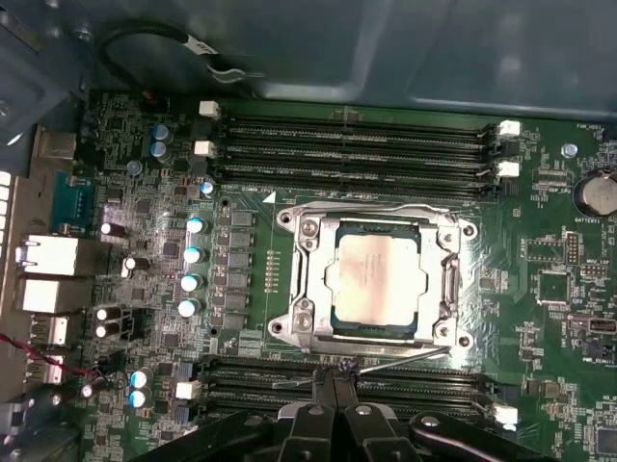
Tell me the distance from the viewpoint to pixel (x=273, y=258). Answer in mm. 197 mm
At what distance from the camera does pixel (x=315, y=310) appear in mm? 189 mm
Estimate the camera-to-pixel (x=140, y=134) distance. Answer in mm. 204 mm
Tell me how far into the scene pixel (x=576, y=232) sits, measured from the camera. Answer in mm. 198 mm
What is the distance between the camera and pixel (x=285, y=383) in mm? 190 mm
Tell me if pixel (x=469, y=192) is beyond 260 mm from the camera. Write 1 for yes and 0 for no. 0
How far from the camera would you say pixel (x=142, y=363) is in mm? 194 mm
